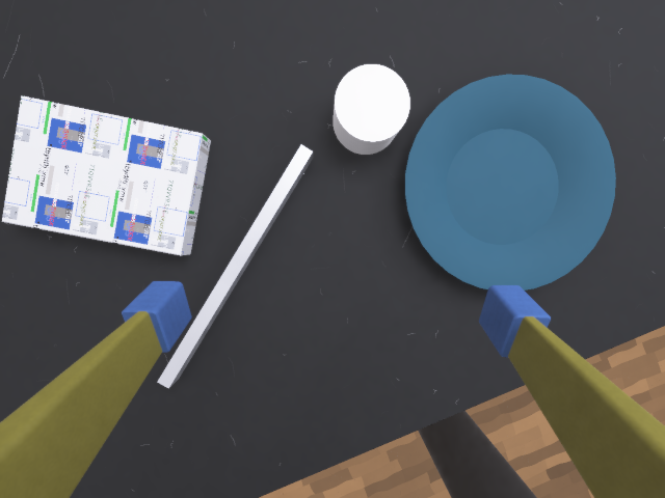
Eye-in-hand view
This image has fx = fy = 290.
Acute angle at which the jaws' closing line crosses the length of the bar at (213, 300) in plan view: 59 deg
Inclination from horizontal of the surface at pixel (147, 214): 0 deg
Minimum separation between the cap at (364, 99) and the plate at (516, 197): 1.2 cm
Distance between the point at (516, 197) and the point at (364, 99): 13.2 cm
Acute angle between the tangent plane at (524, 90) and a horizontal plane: 12 deg
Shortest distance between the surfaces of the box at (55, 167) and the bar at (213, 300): 3.0 cm
